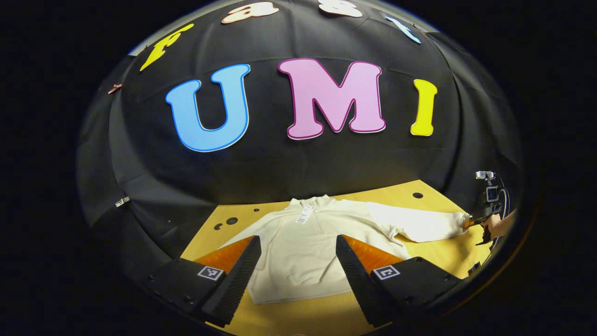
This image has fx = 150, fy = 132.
What distance separates the spot at x=416, y=162 from the camera?
a. 6.3 centimetres
b. 13.0 centimetres
c. 56.0 centimetres
d. 27.0 centimetres
c.
the black cloth wall @ x=298, y=163 further than 96 centimetres from cam
a. No
b. Yes
a.
Estimate depth: the spot at x=190, y=118.
a. 23.3 centimetres
b. 40.7 centimetres
b.
